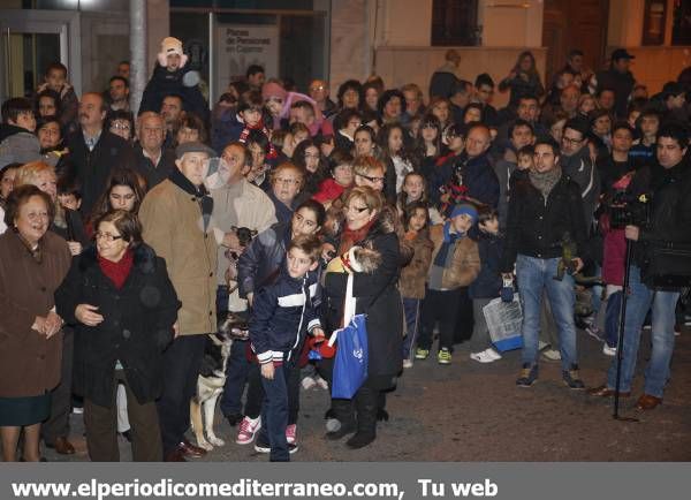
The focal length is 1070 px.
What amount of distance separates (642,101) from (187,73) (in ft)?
22.8

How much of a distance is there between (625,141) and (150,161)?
16.3 ft

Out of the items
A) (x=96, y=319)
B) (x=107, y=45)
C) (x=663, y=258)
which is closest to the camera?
(x=96, y=319)

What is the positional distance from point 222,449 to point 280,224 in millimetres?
1660

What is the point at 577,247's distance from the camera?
29.0 ft

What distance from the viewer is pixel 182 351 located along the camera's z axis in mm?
7090

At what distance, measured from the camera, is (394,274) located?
7594 mm

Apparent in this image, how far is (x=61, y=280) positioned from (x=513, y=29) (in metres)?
14.5

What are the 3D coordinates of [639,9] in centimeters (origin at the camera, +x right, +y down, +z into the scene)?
(640, -522, 2333)

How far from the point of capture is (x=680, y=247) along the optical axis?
8.17m

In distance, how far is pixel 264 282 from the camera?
7203 millimetres

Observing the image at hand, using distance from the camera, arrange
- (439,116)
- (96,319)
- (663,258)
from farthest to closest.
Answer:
(439,116) > (663,258) > (96,319)

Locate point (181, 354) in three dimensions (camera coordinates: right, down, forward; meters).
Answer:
(-1.08, 0.69, 7.09)

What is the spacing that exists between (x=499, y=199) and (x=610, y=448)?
125 inches

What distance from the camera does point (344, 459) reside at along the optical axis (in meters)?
7.57

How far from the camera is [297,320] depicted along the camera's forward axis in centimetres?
713

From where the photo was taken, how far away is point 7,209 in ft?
21.6

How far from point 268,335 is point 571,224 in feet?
10.1

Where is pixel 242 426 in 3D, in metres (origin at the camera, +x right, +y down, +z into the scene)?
(-0.75, 1.29, 7.82)

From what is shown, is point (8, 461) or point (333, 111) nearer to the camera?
point (8, 461)

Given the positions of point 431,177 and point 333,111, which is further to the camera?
point 333,111

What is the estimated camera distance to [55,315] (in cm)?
664

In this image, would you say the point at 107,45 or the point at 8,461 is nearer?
the point at 8,461
